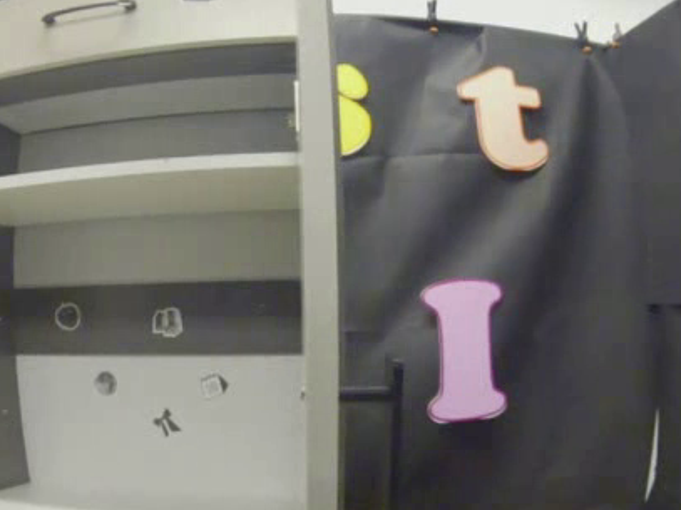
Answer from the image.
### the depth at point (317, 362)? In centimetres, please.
Maybe 24.5 cm.

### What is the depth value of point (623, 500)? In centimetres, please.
Maybe 102.9 cm.

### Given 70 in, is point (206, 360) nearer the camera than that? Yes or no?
Yes.

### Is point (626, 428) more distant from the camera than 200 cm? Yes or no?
No.

